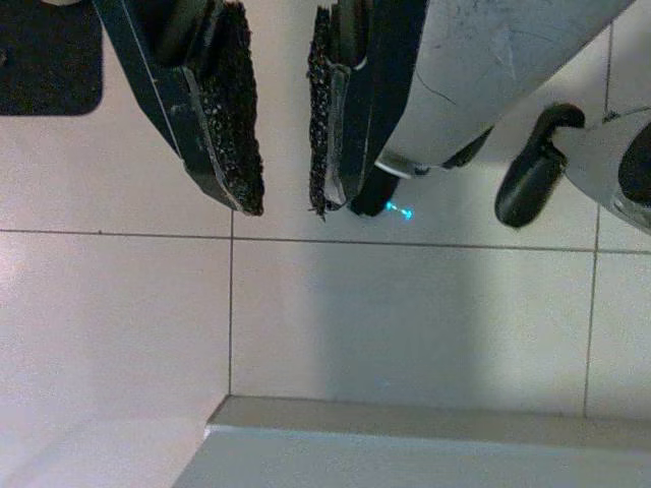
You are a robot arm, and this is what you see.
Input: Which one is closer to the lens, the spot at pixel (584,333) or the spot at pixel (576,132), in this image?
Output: The spot at pixel (576,132), by the look of it.
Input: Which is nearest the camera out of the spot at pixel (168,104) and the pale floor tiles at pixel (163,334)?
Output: Looks like the spot at pixel (168,104).
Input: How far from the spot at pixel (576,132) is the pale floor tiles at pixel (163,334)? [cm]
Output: Around 68.8 cm, point to point.
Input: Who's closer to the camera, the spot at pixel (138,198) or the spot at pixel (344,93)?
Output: The spot at pixel (344,93) is closer.
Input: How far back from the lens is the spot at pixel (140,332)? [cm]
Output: I'd say 69.7 cm.
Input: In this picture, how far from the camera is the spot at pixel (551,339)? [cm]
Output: 64.4 cm from the camera.
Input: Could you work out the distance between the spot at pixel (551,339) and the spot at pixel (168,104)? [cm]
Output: Best guess: 70.9 cm.
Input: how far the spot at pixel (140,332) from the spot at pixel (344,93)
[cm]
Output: Roughly 72.1 cm in a straight line.
